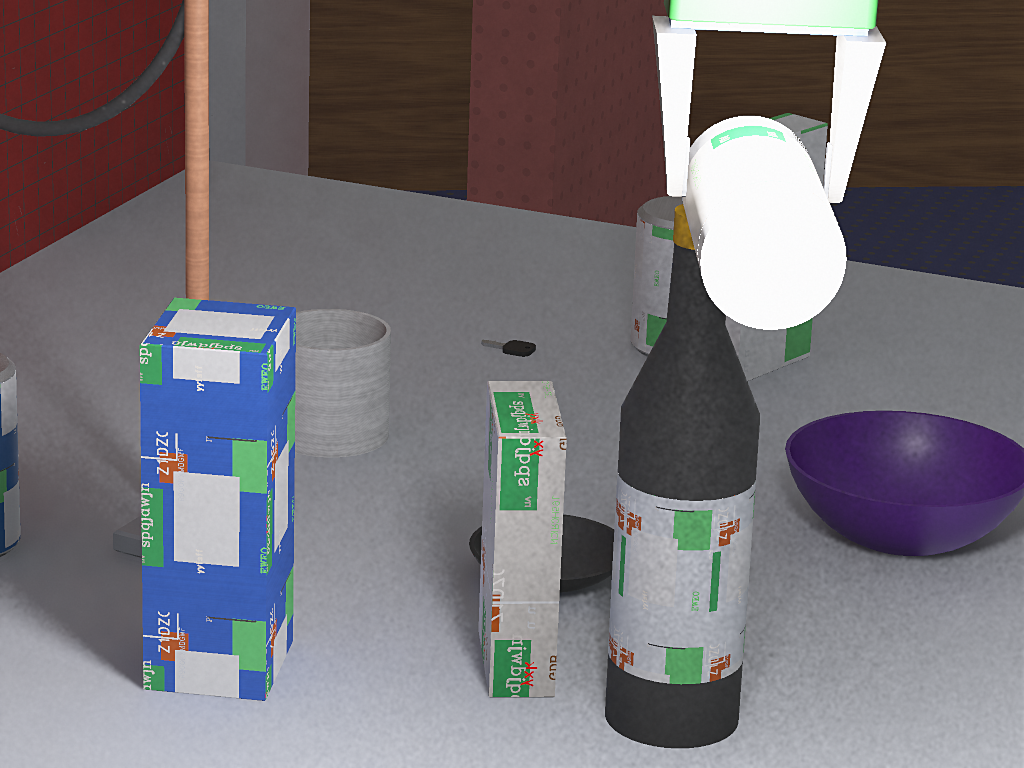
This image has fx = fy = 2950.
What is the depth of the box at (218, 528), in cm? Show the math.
Physical span ≈ 22.4 cm
Endpoints: (218, 301), (218, 696)
Apparent span = 696 - 301 = 395 px
Distance = focal length * physical span / apparent span = 2950 * 22.4 / 395 = 167.3 cm
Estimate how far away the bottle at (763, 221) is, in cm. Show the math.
Physical span ≈ 6.1 cm
Endpoints: (693, 241), (829, 203)
Apparent span = sqrt((829 - 693)^2 + (241 - 203)^2) = 141 px
Distance = focal length * physical span / apparent span = 2950 * 6.1 / 141 = 127.6 cm
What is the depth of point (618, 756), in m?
1.627
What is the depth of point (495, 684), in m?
1.684
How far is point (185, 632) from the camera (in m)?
1.664
